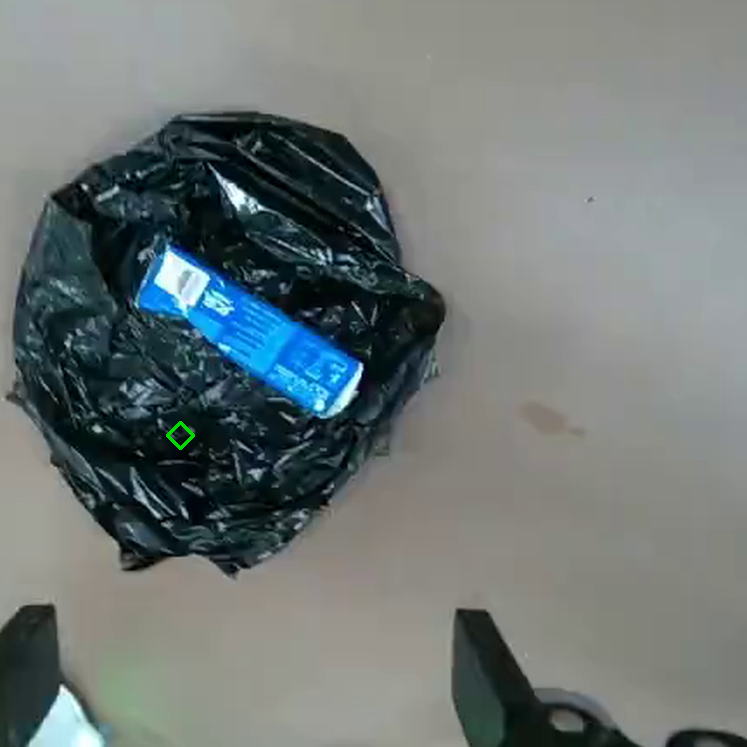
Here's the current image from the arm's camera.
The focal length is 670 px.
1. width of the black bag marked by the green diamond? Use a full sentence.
The span of the black bag marked by the green diamond from edge to edge is 331 mm.
